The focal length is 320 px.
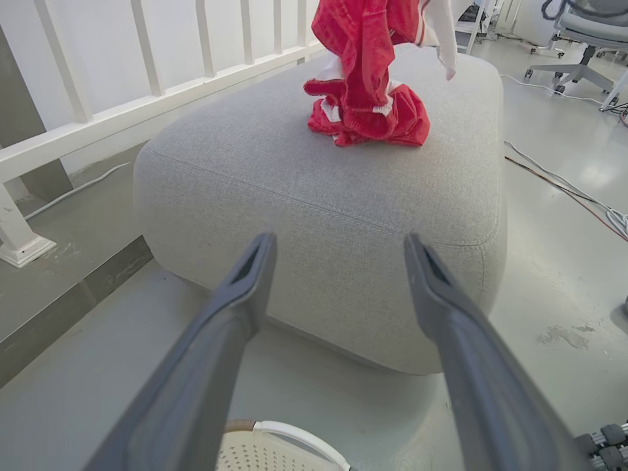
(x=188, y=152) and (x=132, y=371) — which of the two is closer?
(x=188, y=152)

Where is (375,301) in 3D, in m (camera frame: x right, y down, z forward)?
(0.072, 0.079, 0.376)

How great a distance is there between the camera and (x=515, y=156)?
4.148 ft

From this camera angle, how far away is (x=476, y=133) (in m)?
0.499

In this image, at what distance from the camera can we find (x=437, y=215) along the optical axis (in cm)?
35.1

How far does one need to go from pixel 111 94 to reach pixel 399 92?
0.843 meters

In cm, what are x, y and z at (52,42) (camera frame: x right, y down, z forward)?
(-44.5, -32.9, 52.7)

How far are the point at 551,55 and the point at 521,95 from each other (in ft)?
5.894

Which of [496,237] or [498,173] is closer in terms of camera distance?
[496,237]

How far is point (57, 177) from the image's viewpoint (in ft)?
2.500

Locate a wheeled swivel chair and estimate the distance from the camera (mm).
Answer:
(595, 29), 1826 mm

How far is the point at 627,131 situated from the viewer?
166.9 centimetres

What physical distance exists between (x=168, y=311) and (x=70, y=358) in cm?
16.2

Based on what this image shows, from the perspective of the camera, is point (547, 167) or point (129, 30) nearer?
point (129, 30)

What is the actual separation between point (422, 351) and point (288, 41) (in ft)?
4.274

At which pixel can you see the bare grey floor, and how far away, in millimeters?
[43, 392], 488 millimeters

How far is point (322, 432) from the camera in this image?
1.570 ft

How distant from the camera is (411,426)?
1.610 ft

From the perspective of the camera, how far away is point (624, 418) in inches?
20.07
